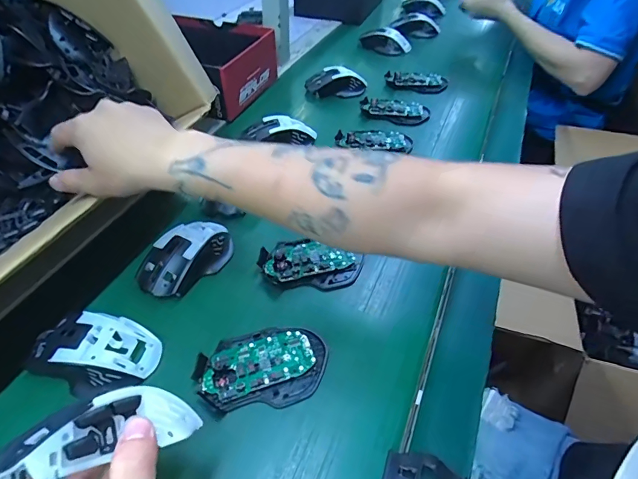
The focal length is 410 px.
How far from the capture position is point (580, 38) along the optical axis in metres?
0.759

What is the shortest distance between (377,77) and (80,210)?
24.09 inches

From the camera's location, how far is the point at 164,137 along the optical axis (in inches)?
13.58

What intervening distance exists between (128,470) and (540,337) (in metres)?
0.521

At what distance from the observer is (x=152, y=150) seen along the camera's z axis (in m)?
0.334

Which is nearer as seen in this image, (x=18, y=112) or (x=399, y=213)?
(x=399, y=213)

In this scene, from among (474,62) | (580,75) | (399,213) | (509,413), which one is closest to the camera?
(399,213)

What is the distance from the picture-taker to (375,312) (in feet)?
1.473

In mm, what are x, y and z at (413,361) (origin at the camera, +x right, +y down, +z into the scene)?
(102, 131, 444)

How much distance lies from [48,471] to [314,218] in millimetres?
219

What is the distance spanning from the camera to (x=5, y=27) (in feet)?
1.328

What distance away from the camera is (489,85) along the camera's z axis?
2.672 ft

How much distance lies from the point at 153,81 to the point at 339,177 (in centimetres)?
31.3

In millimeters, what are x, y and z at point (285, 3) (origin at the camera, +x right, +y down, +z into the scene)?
(-60, -423, 729)

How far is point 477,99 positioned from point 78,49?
2.137ft

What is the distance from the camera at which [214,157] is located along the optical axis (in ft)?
1.069

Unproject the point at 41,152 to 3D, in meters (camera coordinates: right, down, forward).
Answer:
(-0.292, -0.091, 0.426)

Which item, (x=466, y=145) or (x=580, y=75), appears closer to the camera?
(x=466, y=145)

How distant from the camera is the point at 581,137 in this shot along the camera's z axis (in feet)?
2.835

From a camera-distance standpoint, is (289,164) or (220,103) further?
(220,103)

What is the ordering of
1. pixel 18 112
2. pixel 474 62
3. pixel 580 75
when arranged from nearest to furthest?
pixel 18 112 < pixel 580 75 < pixel 474 62

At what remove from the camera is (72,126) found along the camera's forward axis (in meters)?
0.344

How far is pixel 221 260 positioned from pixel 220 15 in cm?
83.4
